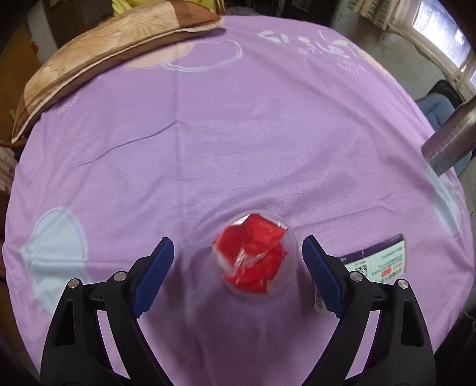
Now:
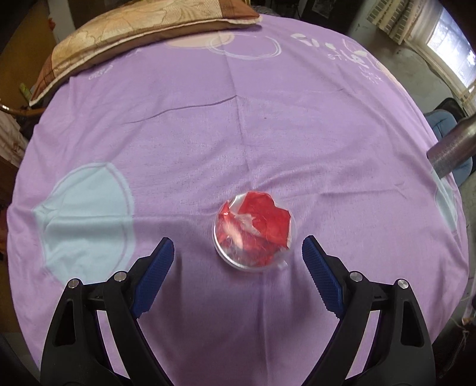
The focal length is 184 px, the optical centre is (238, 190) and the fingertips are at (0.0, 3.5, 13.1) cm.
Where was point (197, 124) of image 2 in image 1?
[137, 161]
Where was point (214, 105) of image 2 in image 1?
[155, 136]
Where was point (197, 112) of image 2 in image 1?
[137, 147]
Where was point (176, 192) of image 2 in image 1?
[118, 238]
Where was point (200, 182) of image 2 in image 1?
[137, 227]
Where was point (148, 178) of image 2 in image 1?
[96, 223]
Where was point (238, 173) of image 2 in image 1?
[172, 216]
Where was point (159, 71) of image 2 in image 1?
[112, 101]
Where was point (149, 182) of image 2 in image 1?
[97, 228]
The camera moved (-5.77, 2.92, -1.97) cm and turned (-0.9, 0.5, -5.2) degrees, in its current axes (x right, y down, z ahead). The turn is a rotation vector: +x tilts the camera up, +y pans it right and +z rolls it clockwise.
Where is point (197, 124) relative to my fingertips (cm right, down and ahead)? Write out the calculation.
Same point in image 1: (137, 161)
Lens distortion: too large to triangulate
Estimated depth: about 18.3 cm
Right of the camera: about -4.3 cm
Down from the camera: about -7.1 cm
Offset = (right, down, depth) - fingertips = (-4.3, -7.1, 18.3) - (0.0, 3.5, 13.1) = (-4.3, -10.6, 5.2) cm
Between the fingers? no
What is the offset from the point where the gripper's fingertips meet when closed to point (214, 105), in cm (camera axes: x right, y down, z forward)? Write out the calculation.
Same point in image 1: (155, 136)
Lens distortion: too large to triangulate
Estimated depth: about 19.6 cm
Right of the camera: about -2.8 cm
Down from the camera: about -10.0 cm
Offset = (right, down, depth) - fingertips = (-2.8, -10.0, 19.6) - (0.0, 3.5, 13.1) = (-2.8, -13.5, 6.5) cm
Between the fingers? no
